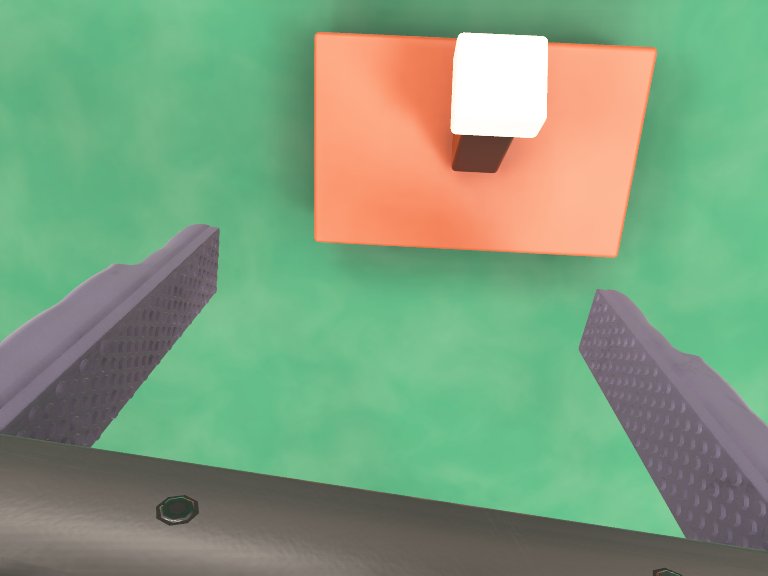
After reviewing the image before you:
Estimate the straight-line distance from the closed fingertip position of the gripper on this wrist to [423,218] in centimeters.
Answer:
7.2

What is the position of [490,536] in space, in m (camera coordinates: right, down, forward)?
(0.013, 0.030, 0.073)

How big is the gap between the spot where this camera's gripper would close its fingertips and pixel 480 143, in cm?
6.5

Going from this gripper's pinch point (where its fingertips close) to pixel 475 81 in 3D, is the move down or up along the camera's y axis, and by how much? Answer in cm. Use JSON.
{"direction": "up", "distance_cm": 6.8}

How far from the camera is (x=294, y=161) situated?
1.015ft

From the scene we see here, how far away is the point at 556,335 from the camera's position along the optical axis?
33.9 cm

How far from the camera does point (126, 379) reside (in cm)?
13.9

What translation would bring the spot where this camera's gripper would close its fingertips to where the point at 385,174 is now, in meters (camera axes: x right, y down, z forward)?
(-0.006, -0.051, 0.057)

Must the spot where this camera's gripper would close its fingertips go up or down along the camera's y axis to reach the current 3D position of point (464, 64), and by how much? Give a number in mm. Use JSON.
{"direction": "up", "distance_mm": 74}

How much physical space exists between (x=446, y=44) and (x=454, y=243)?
0.085 m

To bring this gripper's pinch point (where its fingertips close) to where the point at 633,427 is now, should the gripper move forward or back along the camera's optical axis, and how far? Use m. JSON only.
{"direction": "back", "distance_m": 0.047}

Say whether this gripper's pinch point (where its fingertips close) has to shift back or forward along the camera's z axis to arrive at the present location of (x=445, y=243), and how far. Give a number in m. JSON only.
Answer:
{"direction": "forward", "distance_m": 0.067}

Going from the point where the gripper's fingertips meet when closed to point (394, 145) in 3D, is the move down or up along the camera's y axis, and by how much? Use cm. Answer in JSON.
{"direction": "up", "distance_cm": 6.2}

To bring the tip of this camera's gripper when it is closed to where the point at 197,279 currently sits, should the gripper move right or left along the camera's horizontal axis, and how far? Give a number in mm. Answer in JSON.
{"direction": "left", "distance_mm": 65}

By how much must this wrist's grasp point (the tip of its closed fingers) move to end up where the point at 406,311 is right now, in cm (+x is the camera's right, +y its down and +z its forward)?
(0.6, 1.3, 12.9)

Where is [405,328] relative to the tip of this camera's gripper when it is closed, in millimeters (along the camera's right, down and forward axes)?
(5, 22, 133)

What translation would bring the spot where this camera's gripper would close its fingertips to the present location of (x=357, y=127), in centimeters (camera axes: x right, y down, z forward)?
(-1.8, -7.0, 5.0)

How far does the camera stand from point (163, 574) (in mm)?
61

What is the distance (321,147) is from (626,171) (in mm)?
133

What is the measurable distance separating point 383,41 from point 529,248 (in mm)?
110
